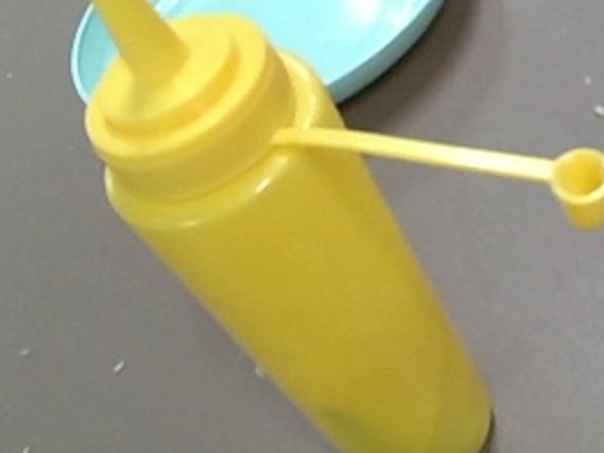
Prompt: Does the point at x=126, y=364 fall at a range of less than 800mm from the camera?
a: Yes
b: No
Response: a: Yes

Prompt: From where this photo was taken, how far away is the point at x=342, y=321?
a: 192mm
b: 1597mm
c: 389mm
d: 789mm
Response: a: 192mm

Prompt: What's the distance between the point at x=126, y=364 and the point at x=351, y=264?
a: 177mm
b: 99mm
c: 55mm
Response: a: 177mm

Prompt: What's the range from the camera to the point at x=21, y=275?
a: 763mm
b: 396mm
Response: b: 396mm

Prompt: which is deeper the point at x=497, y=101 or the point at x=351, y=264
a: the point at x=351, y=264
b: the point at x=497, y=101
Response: b: the point at x=497, y=101

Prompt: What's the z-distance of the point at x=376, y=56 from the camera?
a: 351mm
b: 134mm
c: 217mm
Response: a: 351mm

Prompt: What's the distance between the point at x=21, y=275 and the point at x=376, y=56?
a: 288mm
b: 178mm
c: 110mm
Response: b: 178mm

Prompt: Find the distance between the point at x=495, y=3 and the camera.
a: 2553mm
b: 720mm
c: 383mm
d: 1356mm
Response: c: 383mm

